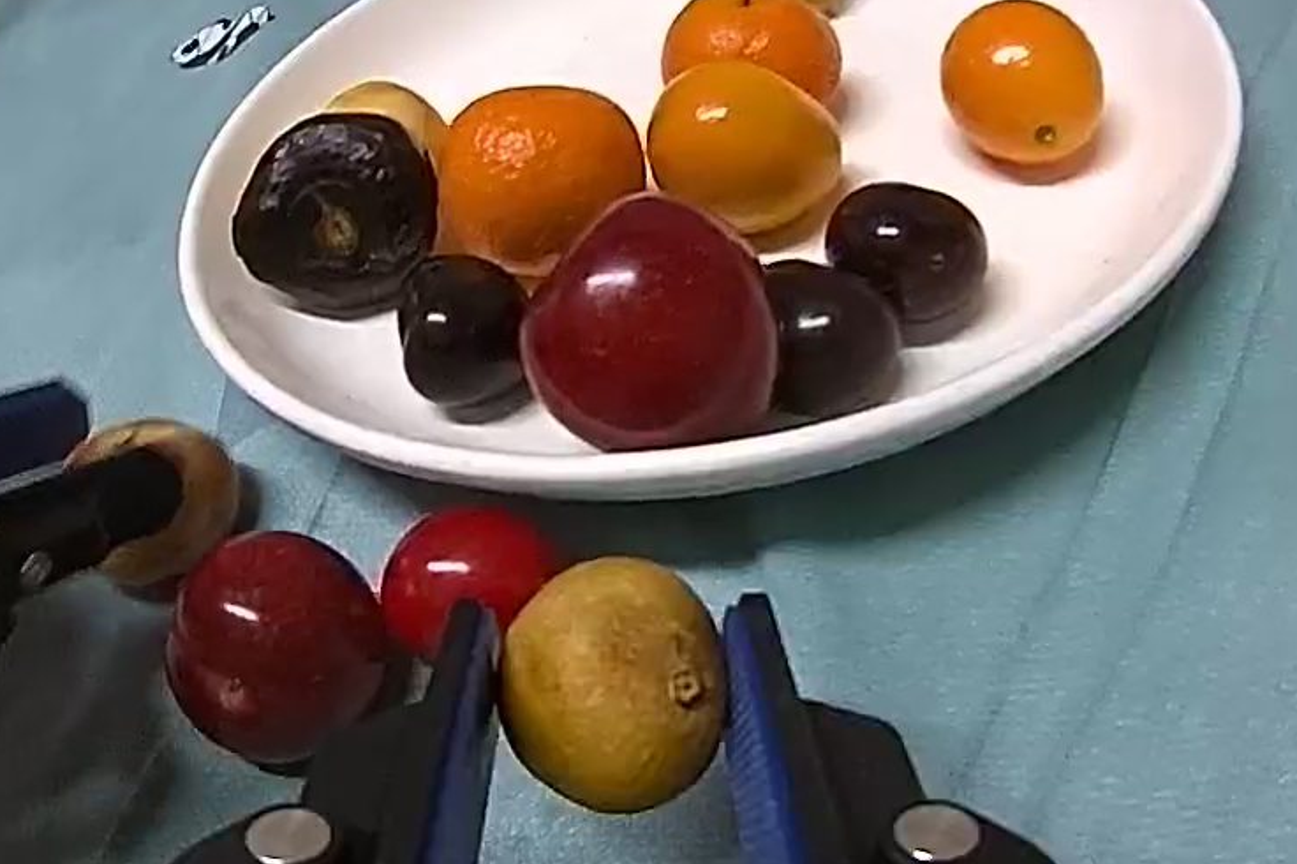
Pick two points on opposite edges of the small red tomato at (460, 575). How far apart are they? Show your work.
Physical size ~ 2.8 cm
Edges: (400, 642), (514, 517)
Size in pixels = sqrt((514 - 400)**2 + (642 - 517)**2) = 169 px
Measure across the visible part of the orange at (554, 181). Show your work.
Physical size ~ 4.4 cm
Edges: (439, 181), (644, 181)
Size in pixels = 644 - 439 = 205 px
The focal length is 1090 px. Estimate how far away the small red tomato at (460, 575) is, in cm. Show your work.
Distance = focal length * physical size / size in pixels = 1090 * 2.8 / 169 = 18.1 cm
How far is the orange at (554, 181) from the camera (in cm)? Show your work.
Distance = focal length * physical size / size in pixels = 1090 * 4.4 / 205 = 23.4 cm
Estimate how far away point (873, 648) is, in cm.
16.6
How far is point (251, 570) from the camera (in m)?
0.168
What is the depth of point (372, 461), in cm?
17.9
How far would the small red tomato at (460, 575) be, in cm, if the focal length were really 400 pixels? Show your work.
Distance = focal length * physical size / size in pixels = 400 * 2.8 / 169 = 6.6 cm
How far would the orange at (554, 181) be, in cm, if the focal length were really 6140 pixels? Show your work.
Distance = focal length * physical size / size in pixels = 6140 * 4.4 / 205 = 131.8 cm
